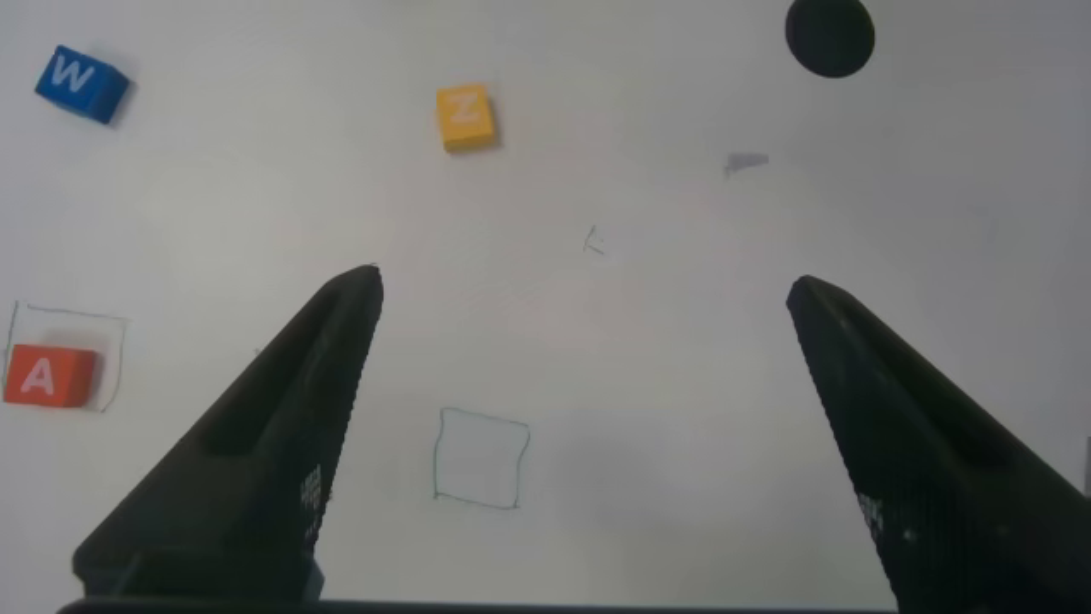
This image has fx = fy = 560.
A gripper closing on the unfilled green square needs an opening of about 5 centimetres.
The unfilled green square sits 31 centimetres from the camera.
